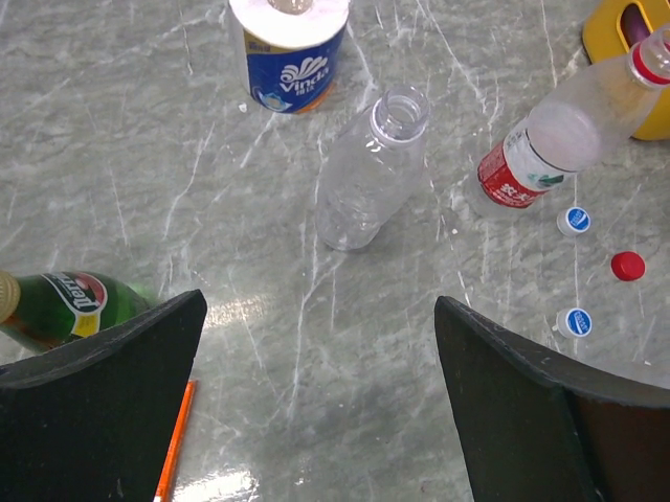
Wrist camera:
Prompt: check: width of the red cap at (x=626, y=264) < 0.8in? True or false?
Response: False

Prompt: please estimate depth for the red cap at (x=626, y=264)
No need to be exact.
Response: Roughly 17in

